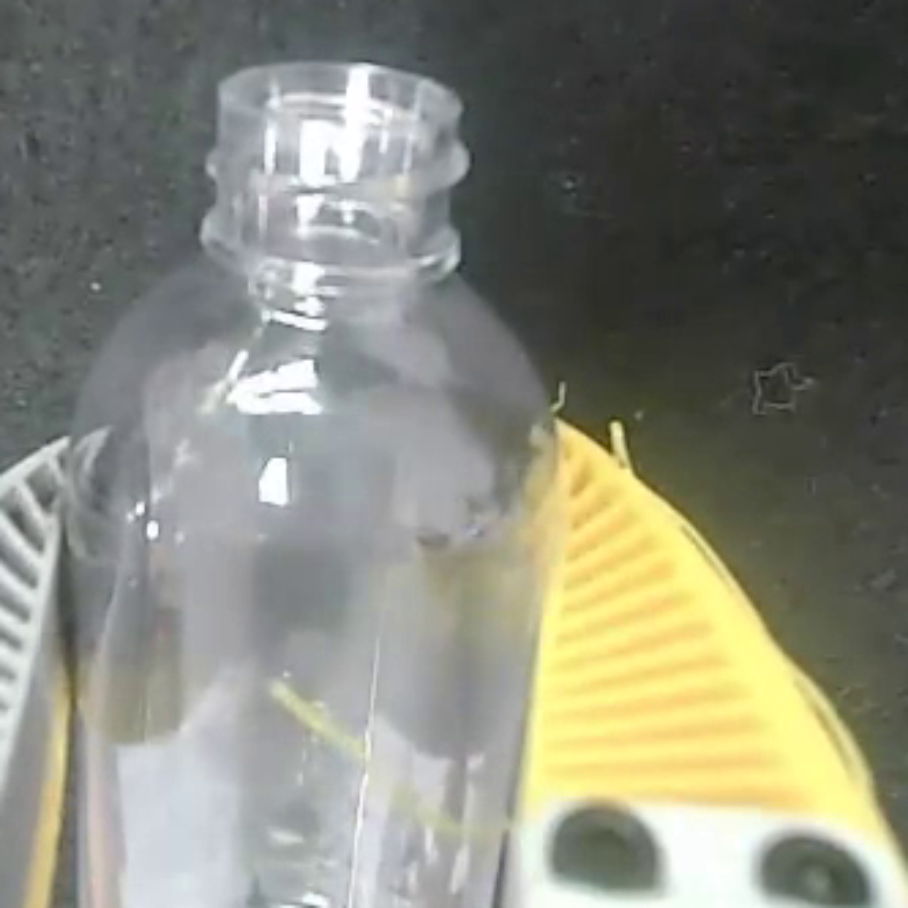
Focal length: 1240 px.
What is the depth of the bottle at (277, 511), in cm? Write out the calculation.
Actual span: about 4.3 cm
Edges: (66, 511), (557, 511)
Span in the image = 557 - 66 = 491 px
Distance from the camera = focal length * actual span / span in the image = 1240 * 4.3 / 491 = 10.9 cm
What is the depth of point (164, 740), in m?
0.10
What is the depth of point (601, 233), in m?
0.13
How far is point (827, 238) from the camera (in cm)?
13.3
